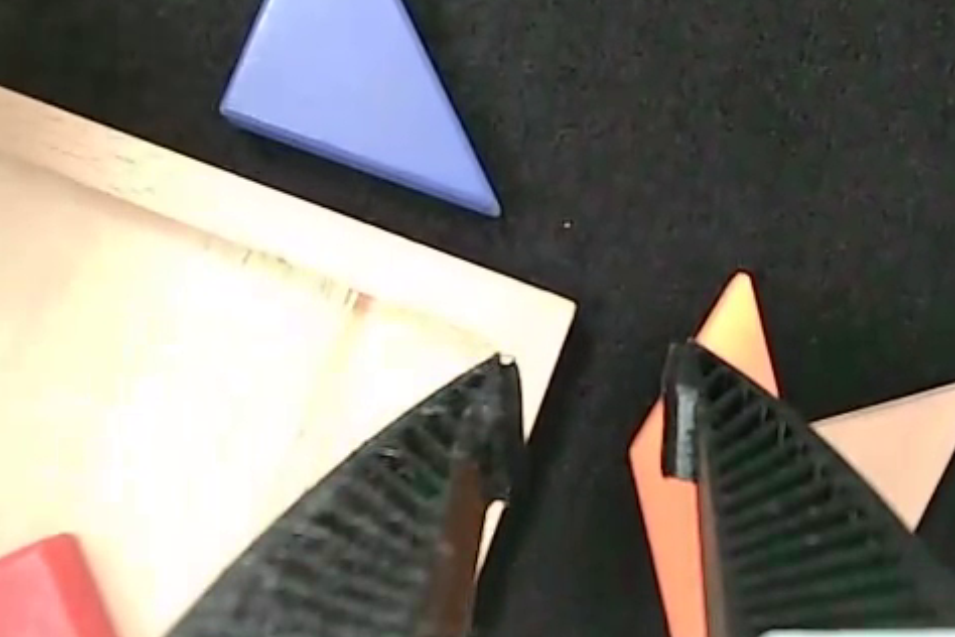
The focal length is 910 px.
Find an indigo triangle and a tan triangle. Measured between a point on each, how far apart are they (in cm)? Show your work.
Indigo triangle: at (335, 79), depth ≈ 14.9 cm
Tan triangle: at (899, 442), depth ≈ 14.6 cm
Gap across the image ≈ 10.8 cm
Depth gap = 14.9 - 14.6 = 0.3 cm
Distance = √(gap across the image² + depth gap²) = √(10.8² + 0.3²) = 10.8 cm
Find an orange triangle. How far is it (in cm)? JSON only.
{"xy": [734, 335], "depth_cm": 14.6}
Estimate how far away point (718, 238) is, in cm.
15.6
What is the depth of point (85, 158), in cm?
14.7
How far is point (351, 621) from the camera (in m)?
0.084
